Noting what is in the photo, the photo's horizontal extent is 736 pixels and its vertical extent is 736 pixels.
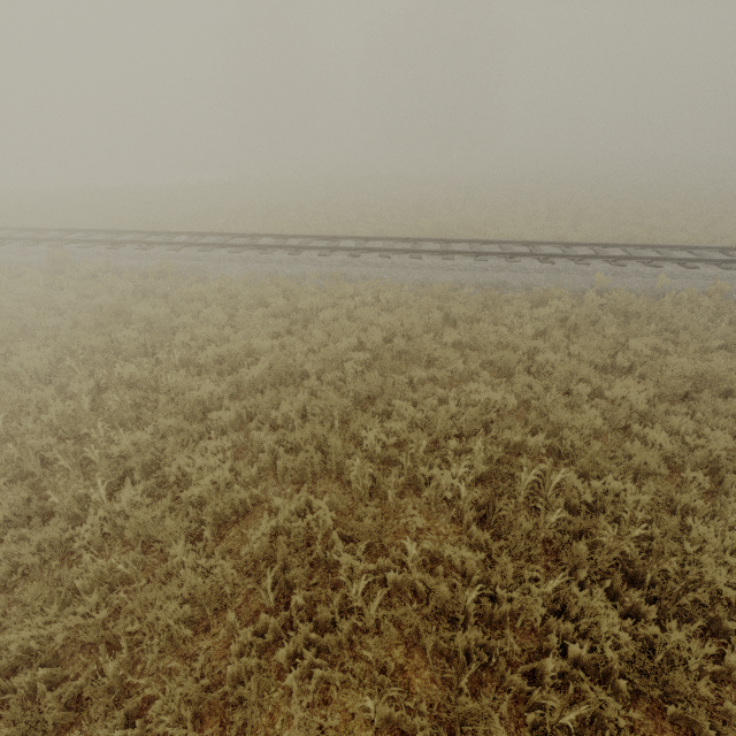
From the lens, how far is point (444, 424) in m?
6.12

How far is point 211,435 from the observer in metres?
5.90

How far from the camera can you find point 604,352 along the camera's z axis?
774 cm

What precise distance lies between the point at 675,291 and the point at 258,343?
11774 mm

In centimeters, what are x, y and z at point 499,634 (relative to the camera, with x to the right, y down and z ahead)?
(140, 283, 392)

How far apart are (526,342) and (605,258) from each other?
6900 mm

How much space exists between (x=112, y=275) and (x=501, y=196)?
24267mm

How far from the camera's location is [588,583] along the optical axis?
4.11 m

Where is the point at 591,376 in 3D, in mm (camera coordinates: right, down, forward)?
(4414, 170, 7262)

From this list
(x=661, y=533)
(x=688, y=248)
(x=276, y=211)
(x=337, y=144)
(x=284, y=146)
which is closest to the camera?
(x=661, y=533)

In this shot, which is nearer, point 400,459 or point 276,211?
point 400,459

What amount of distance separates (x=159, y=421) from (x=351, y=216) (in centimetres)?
1593

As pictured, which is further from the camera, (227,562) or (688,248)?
(688,248)

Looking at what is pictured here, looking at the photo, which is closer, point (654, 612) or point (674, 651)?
point (674, 651)

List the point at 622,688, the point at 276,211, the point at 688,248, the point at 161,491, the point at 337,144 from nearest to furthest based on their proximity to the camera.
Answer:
1. the point at 622,688
2. the point at 161,491
3. the point at 688,248
4. the point at 276,211
5. the point at 337,144

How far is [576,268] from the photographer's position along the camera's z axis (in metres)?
11.8

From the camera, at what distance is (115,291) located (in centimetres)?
1088

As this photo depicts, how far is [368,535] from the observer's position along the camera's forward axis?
4.57 meters

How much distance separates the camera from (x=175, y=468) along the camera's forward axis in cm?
523
